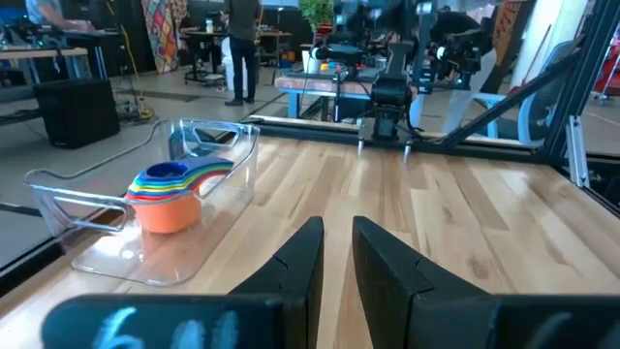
Is the basket at (108,242) left or right of the robot hand?
Answer: Left
how far ahead of the gripper tips is the basket at (108,242) along its axis
Answer: 23.4 centimeters
